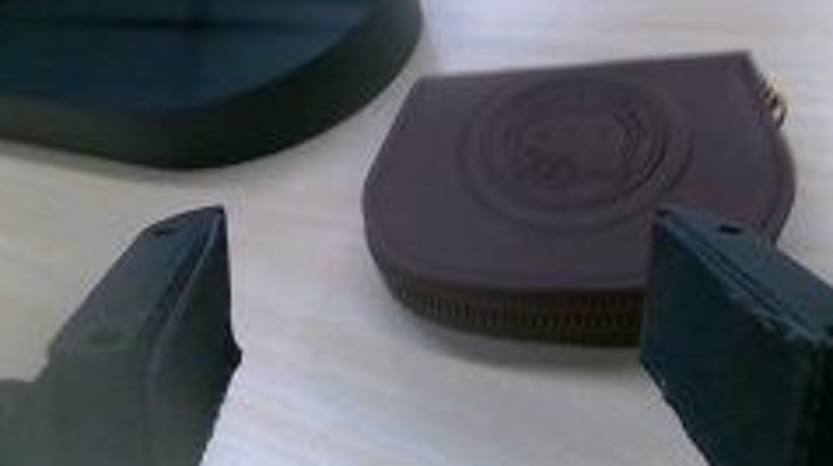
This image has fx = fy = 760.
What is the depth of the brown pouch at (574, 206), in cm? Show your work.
Actual size ≈ 10.5 cm
Opposite edges: (365, 223), (794, 190)
Size in pixels = √((794 - 365)² + (223 - 190)²) = 430 px
Distance from the camera = focal length × actual size / size in pixels = 760 × 10.5 / 430 = 18.6 cm
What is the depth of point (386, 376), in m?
0.20
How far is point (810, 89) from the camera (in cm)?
23.5
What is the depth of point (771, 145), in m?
0.19
